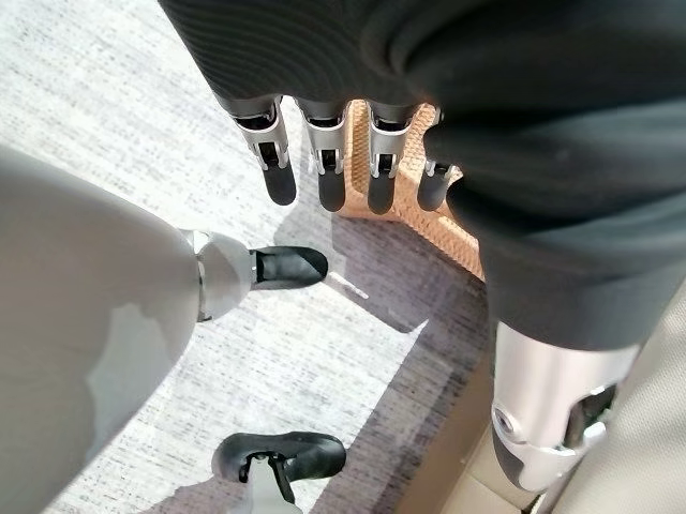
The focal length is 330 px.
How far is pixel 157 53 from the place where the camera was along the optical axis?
1.681 feet

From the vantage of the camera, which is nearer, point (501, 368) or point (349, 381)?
point (501, 368)

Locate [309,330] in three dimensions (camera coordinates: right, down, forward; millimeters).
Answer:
(-68, 89, 553)

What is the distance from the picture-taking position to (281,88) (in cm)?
8.2

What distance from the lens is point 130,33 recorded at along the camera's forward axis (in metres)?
0.507

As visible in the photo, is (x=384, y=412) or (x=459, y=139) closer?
(x=459, y=139)

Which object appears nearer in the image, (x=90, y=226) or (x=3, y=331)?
(x=3, y=331)

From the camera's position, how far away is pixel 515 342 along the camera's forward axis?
0.250 ft

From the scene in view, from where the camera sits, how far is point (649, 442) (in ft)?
1.038

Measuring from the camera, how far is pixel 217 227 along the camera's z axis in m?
0.525

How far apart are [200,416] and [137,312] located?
0.448 metres

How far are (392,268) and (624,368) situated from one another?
50.4 cm

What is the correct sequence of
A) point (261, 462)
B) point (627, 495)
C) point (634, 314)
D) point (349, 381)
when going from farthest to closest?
point (349, 381) → point (261, 462) → point (627, 495) → point (634, 314)

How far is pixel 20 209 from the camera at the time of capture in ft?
0.347

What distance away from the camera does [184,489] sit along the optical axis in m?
0.530

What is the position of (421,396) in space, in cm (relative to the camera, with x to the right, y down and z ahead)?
(12.4, 21.0, 58.4)

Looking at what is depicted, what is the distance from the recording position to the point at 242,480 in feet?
1.693

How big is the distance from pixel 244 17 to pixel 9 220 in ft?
0.316

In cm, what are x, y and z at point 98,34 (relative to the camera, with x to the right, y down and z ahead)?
(-37.8, -36.3, 50.0)

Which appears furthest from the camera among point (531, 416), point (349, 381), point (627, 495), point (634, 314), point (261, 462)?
point (349, 381)

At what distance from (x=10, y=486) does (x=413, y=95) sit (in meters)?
0.157

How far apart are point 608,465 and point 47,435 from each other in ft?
1.427

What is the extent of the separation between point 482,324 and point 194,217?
516 mm
